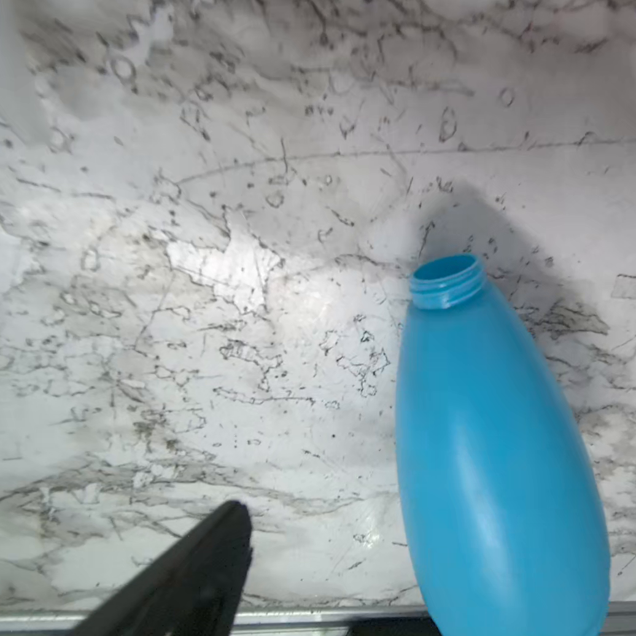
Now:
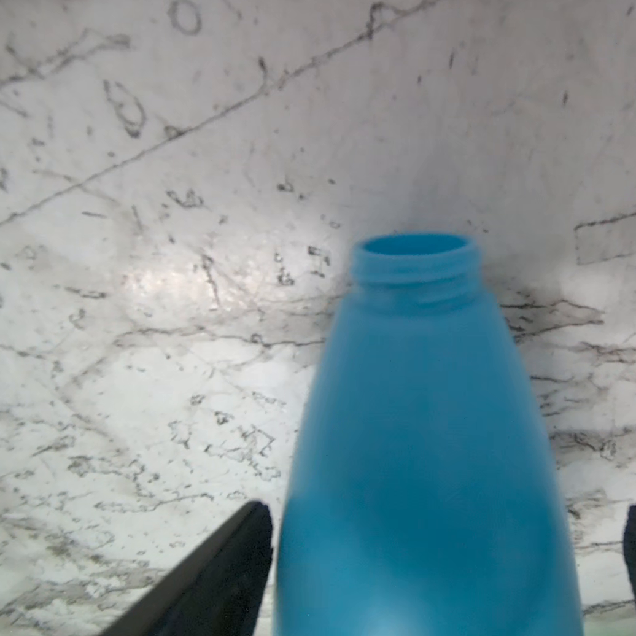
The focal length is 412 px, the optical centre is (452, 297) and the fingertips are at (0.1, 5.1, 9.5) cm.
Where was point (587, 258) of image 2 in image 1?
[615, 294]
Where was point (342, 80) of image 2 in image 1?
[558, 158]
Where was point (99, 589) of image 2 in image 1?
[146, 478]
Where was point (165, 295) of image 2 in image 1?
[392, 238]
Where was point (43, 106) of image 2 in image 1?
[404, 103]
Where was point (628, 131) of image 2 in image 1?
out of view
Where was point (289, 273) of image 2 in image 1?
[471, 250]
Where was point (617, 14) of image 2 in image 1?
out of view
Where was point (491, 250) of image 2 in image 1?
[576, 274]
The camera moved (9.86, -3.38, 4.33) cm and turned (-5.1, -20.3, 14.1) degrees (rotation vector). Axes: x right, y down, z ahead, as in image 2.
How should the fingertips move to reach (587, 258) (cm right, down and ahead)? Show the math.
Same point in image 1: (615, 294)
Lens distortion: small
Without the rotation = (615, 294) rotated by (5.1, 20.3, -14.1) degrees = (810, 181)
Shift in x = 810 - 587 = 223 px
Pixels from centre = 810 - 452 = 358 px
Depth = (focal length * move right - pixels from centre * move ahead) / shift = (412 * 9.86 - 358 * 4.33) / 223 = (4062.32 - 1550.14) / 223 = 2512.18 / 223 = 11.3 cm
Right of the camera = (x - centre x) * depth / focal length = (587 - 452) * 11.3 / 412 = 3.7 cm
Down from the camera = (y - centre y) * depth / focal length = (258 - 297) * 11.3 / 412 = -1.1 cm
Offset = (right, down, depth) - fingertips = (3.7, -1.1, 11.3) - (0.1, 5.1, 9.5) = (3.6, -6.2, 1.8) cm
If I closed now, would that point be between the fingertips? no
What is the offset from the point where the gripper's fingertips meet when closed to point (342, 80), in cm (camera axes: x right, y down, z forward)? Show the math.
Same point in image 1: (558, 158)
Lens distortion: small
Without the rotation = (558, 158) rotated by (5.1, 20.3, -14.1) degrees = (691, 42)
Shift in x = 691 - 342 = 349 px
Pixels from centre = 691 - 452 = 239 px
Depth = (focal length * move right - pixels from centre * move ahead) / shift = (412 * 9.86 - 239 * 4.33) / 349 = (4062.32 - 1034.87) / 349 = 3027.45 / 349 = 8.7 cm
Right of the camera ≈ -2.3 cm
Down from the camera ≈ -4.3 cm
Offset = (right, down, depth) - fingertips = (-2.3, -4.3, 8.7) - (0.1, 5.1, 9.5) = (-2.4, -9.4, -0.8) cm
If I closed now, would that point be between the fingertips? no
